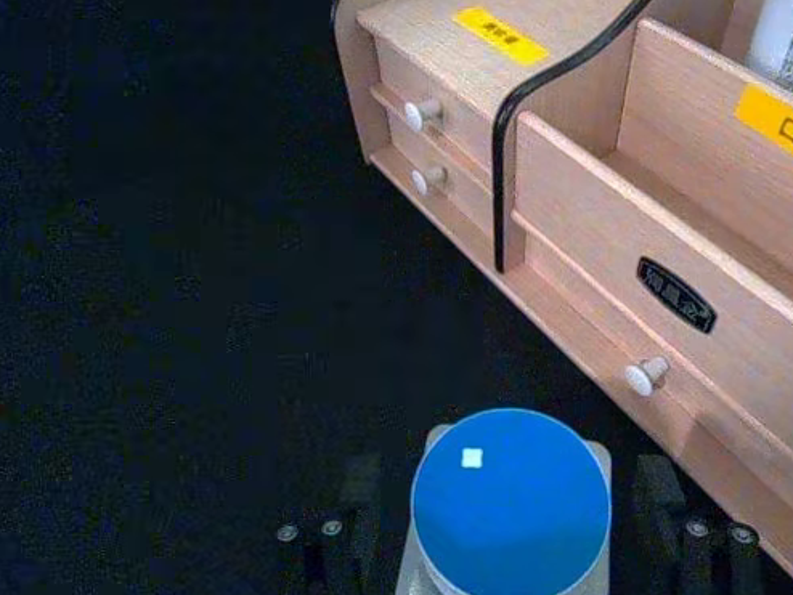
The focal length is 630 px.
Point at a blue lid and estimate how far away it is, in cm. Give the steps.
Pixel: (511, 507)
Edge pixels: (411, 505), (610, 505)
Size in pixels = 610 - 411 = 199 px
True size ≈ 5.3 cm
Distance = focal length × true size / size in pixels = 630 × 5.3 / 199 = 16.8 cm
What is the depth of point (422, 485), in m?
0.172
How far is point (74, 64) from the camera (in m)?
0.413
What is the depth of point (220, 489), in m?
0.230
